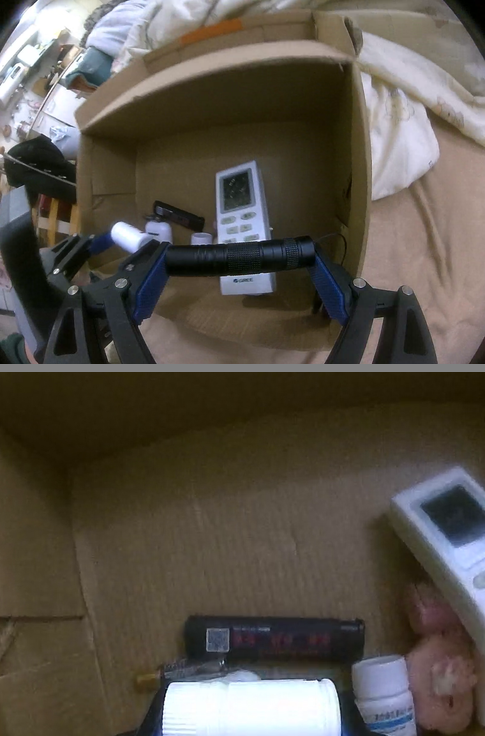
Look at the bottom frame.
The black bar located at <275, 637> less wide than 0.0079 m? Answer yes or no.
No.

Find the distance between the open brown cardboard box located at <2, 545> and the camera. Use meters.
It's about 0.117 m away.

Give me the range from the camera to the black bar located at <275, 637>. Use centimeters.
Roughly 16.9 cm from the viewpoint.

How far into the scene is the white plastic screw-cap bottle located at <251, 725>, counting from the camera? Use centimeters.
Roughly 9.7 cm.

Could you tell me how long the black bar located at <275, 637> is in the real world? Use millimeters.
Probably 80 mm.

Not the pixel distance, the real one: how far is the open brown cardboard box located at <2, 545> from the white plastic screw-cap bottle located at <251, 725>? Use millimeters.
Close to 103 mm.

